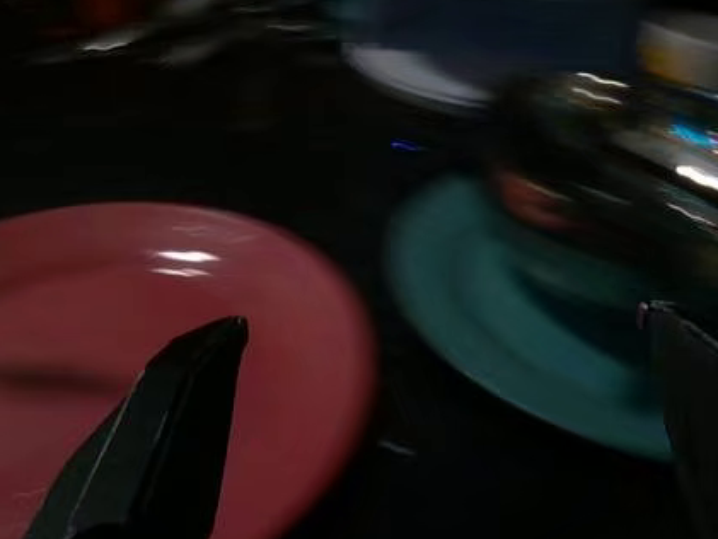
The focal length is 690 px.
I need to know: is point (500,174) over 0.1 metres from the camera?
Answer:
yes
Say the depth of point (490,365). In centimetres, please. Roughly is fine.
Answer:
Around 27 centimetres.
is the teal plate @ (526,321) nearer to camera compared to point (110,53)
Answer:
yes
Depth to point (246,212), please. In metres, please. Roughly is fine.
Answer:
I'd say 0.36 metres.
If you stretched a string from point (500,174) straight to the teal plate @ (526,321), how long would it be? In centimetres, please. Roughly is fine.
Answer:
approx 7 centimetres
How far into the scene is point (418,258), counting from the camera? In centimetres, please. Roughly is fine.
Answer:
Depth: 32 centimetres.
